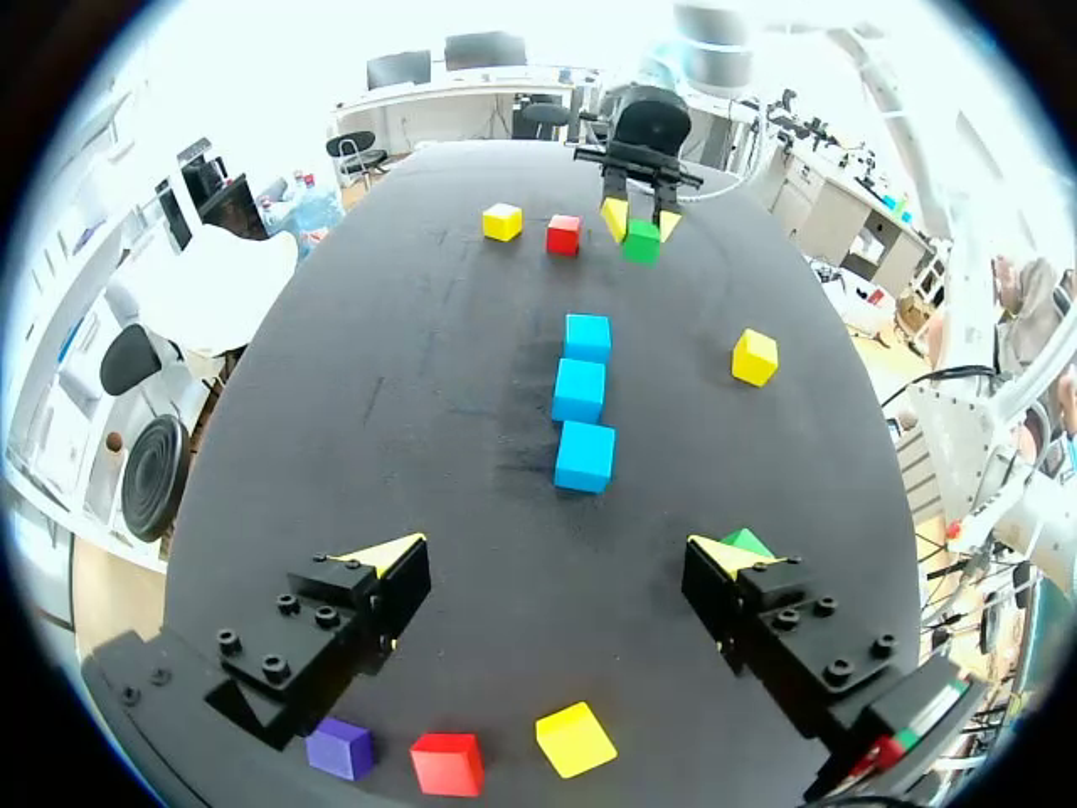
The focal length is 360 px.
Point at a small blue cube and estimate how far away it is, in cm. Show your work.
Position in the image: (584, 455)
Endpoints: (580, 491), (591, 424)
Size in pixels = sqrt((591 - 580)**2 + (491 - 424)**2) = 68 px
Real size ~ 3.9 cm
Distance = focal length * real size / size in pixels = 360 * 3.9 / 68 = 20.6 cm
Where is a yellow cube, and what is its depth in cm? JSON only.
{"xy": [758, 352], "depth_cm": 24.4}
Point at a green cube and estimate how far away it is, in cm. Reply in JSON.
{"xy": [645, 236], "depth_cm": 27.2}
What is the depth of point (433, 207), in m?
0.387
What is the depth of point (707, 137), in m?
2.021
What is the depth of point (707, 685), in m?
0.149
